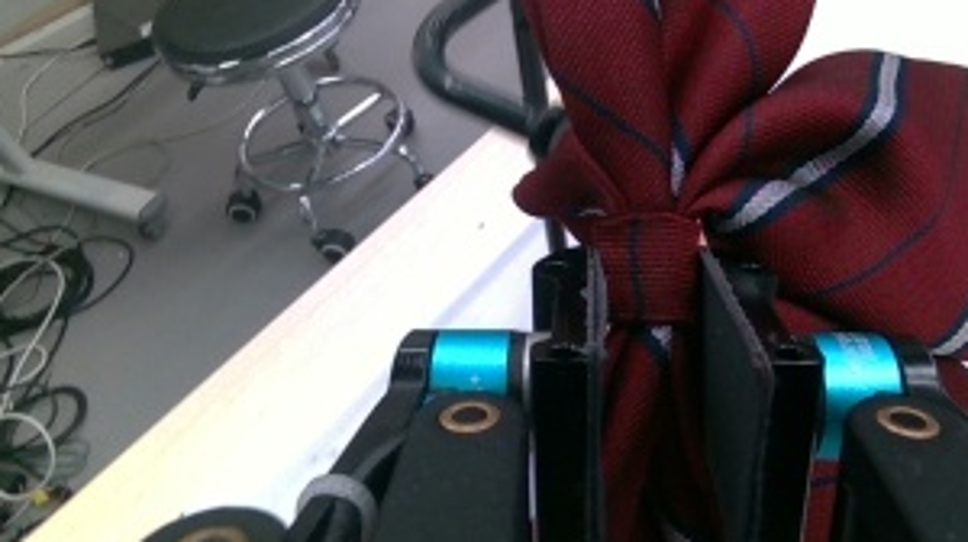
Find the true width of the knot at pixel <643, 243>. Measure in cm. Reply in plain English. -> The breadth of the knot at pixel <643, 243> is about 1.3 centimetres.
